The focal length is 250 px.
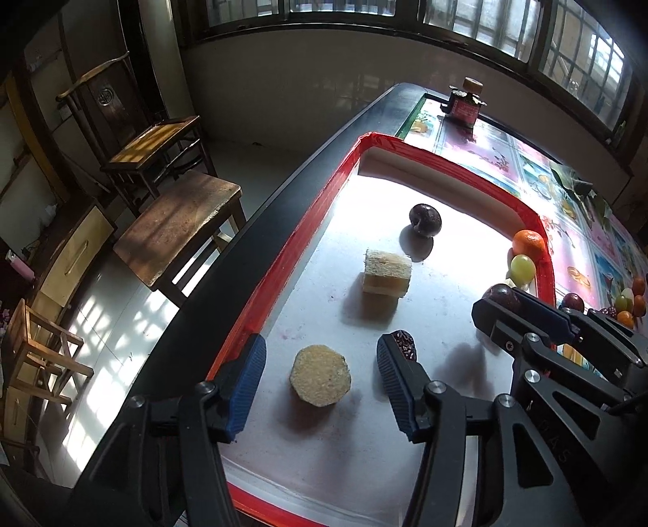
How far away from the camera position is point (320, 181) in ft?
0.724

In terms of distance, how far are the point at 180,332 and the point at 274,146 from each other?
162.9 centimetres

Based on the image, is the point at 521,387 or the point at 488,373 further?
the point at 488,373

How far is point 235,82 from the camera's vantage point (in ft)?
3.590

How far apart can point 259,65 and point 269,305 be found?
4.739 feet

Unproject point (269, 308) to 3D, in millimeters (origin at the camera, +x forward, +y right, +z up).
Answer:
(142, -30, -20)

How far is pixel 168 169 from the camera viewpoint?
908mm

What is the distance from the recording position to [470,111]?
29.9 centimetres

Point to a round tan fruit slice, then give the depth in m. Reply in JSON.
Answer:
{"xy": [320, 380], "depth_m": 0.115}

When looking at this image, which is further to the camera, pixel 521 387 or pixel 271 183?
pixel 271 183

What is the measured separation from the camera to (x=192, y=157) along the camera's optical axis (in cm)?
141.1

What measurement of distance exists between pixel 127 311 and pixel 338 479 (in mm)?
1276

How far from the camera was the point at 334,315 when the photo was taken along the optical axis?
0.507 ft

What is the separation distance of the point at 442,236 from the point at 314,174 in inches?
5.11

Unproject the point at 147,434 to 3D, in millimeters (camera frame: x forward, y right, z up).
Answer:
(51, -54, -50)

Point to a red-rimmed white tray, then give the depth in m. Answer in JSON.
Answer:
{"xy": [291, 259], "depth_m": 0.151}

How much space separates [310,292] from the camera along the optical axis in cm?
16.2

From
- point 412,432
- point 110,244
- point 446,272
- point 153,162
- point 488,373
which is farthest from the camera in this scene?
point 110,244

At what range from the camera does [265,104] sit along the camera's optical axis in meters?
1.207
